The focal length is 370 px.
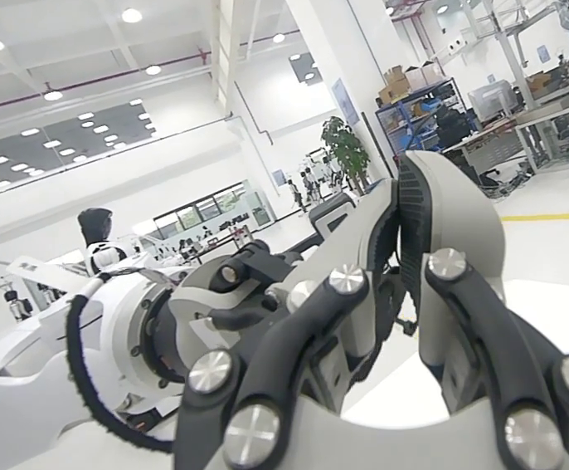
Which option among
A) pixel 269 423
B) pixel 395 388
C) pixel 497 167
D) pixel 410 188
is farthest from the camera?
pixel 497 167

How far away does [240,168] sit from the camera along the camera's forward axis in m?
7.744

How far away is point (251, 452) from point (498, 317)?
5.5 cm

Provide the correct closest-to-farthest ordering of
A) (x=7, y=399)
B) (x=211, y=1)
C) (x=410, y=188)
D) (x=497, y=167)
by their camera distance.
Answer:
(x=410, y=188) < (x=7, y=399) < (x=497, y=167) < (x=211, y=1)

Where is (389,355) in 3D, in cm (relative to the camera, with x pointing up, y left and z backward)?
(-69.9, -62.9, -220.1)

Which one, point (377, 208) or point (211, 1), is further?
point (211, 1)

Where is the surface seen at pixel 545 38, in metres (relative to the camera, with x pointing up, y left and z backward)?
(2.902, -3.810, -4.298)

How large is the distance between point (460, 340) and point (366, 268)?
1.19 inches

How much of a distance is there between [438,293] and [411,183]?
0.147 feet

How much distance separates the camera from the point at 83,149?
748.7cm

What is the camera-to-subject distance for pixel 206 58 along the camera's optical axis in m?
7.344

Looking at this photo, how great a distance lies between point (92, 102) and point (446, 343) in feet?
27.136

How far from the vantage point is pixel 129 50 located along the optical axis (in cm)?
693.6

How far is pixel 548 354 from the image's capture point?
7.3cm

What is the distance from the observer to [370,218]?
11.9cm

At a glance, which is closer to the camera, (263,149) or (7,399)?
(7,399)

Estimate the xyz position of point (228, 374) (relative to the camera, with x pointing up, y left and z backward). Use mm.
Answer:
(-28, 10, -90)

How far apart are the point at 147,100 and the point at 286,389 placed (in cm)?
816.6

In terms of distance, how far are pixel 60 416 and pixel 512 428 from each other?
1.399ft

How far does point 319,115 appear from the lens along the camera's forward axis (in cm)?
704.6

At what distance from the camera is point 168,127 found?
758.3cm

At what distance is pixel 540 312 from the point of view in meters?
0.560

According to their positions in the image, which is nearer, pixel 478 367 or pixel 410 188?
pixel 478 367
